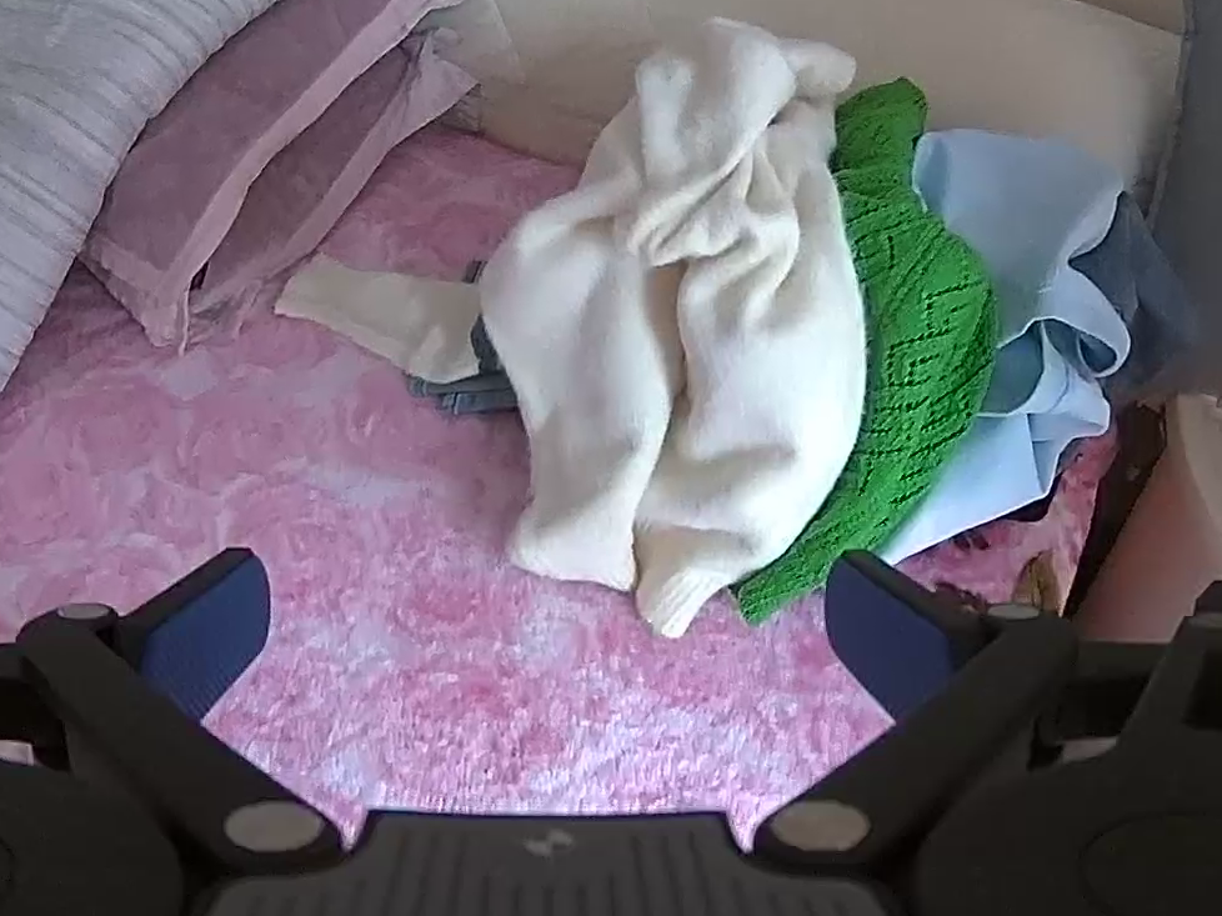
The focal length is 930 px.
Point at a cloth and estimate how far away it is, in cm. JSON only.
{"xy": [674, 318], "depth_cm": 59.7}
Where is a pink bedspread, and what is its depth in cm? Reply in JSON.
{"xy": [424, 672], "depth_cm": 60.9}
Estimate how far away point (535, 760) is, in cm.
55.9
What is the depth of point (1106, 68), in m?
0.695
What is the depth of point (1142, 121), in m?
0.684
